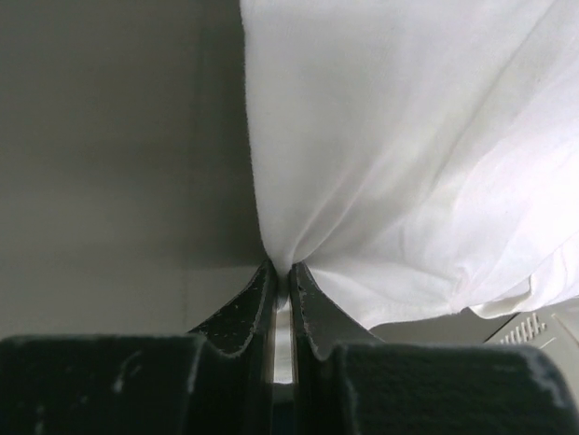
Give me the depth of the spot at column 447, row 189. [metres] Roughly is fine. 0.14 metres
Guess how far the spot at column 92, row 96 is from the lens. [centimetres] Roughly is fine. 9 centimetres
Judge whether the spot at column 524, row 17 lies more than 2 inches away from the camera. yes
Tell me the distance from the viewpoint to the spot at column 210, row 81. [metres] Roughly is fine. 0.09 metres
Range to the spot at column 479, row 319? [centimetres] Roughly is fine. 26 centimetres
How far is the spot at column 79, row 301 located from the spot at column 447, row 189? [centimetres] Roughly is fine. 15 centimetres
